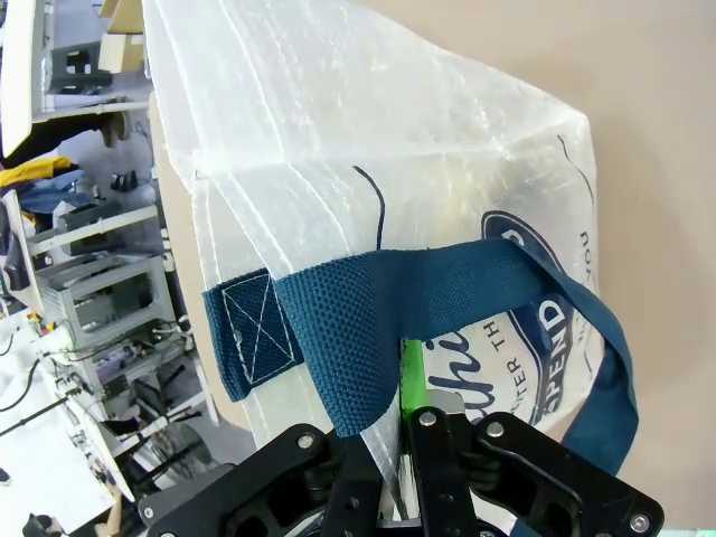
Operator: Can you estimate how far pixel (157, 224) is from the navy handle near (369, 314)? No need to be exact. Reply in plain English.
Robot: roughly 256 centimeters
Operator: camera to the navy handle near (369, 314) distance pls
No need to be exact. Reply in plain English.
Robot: Its depth is about 11 centimeters.
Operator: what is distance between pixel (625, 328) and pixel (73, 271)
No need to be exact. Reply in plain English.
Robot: The distance is about 272 centimeters.
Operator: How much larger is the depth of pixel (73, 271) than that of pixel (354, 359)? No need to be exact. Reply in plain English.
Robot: My estimate is 201 centimeters.
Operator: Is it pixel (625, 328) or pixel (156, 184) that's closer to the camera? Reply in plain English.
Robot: Pixel (625, 328) is nearer the lens.
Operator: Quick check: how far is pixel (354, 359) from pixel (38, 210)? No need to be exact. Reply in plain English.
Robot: About 329 centimeters, straight-line.
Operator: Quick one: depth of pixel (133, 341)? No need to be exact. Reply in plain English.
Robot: 220 centimeters, roughly.
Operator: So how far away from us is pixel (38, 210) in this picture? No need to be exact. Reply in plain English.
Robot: I'd say 231 centimeters.
